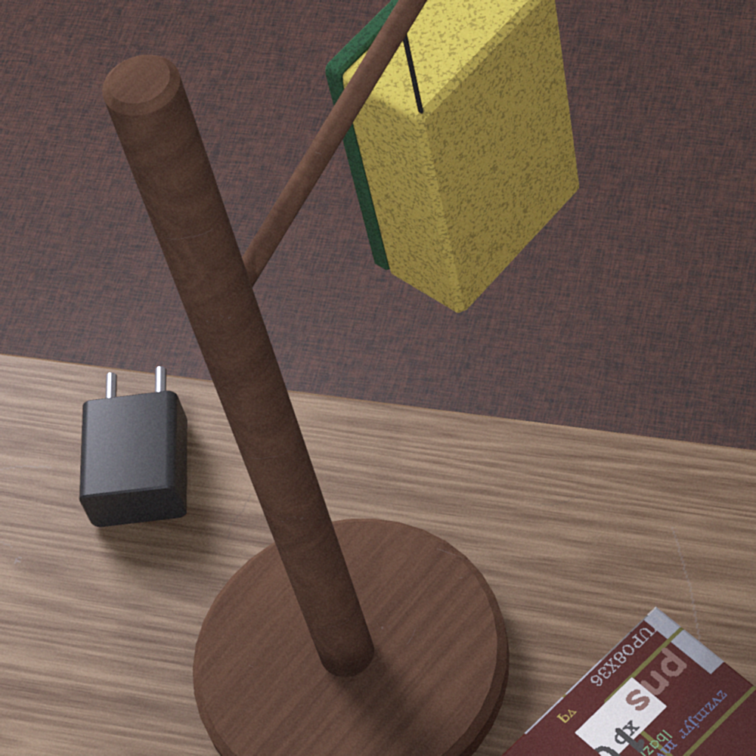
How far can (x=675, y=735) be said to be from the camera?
2.221ft

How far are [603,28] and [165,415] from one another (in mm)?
1070

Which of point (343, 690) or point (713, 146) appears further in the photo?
point (713, 146)

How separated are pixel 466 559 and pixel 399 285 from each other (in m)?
0.934

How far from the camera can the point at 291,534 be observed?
0.690 metres

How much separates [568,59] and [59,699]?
1.111 metres

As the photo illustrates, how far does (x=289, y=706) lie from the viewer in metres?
0.767

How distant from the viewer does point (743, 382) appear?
161.9 centimetres

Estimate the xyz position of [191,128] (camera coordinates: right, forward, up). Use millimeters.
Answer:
(-45, 544, 60)

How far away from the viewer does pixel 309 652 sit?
30.58 inches

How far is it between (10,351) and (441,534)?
3.206 feet

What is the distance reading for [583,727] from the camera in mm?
683

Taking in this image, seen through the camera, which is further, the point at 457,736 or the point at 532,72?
the point at 457,736

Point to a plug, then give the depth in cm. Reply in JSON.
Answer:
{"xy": [134, 456], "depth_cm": 82.2}

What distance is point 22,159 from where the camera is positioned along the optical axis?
1.844 m

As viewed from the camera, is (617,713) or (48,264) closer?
(617,713)

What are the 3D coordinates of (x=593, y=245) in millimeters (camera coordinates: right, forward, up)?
(162, 1707, 100)

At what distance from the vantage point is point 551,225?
1.723 m
